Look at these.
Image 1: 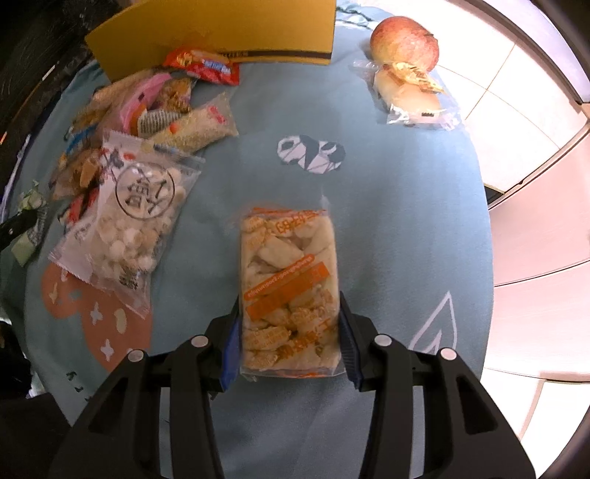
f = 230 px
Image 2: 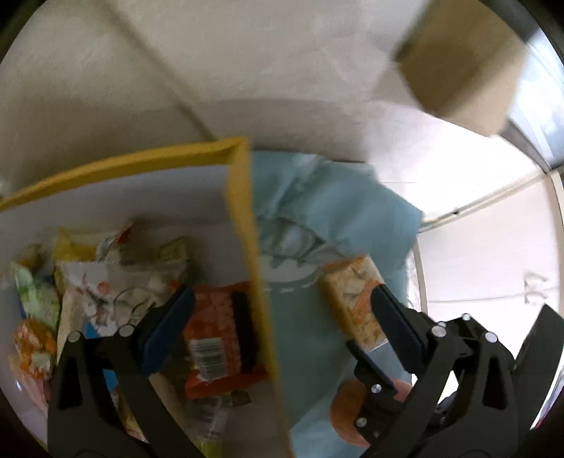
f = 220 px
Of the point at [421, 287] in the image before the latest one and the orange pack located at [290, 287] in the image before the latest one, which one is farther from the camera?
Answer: The farther one is the point at [421, 287] in the image before the latest one.
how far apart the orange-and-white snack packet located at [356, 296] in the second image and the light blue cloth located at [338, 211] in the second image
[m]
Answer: Best guess: 0.085 m.
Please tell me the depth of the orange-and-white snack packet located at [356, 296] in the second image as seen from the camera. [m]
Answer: About 0.177 m.
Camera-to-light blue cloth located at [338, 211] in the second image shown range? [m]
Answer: 0.214 m from the camera.
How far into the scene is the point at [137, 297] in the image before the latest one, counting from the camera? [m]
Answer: 0.132 m.
